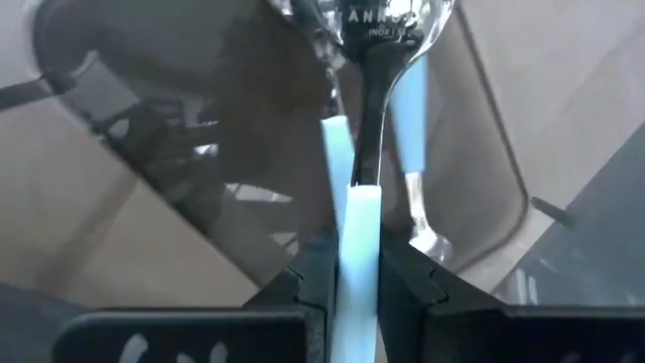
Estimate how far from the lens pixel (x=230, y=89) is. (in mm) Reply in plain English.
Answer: From the viewpoint of this photo, pixel (x=230, y=89) is 108 millimeters away.
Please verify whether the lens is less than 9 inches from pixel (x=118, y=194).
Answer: yes
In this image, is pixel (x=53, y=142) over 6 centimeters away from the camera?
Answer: yes
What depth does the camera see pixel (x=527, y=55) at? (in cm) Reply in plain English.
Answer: Measured from the camera, pixel (x=527, y=55) is 13.3 centimeters away.
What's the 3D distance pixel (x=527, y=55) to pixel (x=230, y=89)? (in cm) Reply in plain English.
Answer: The Euclidean distance from pixel (x=527, y=55) to pixel (x=230, y=89) measures 11.9 centimeters.
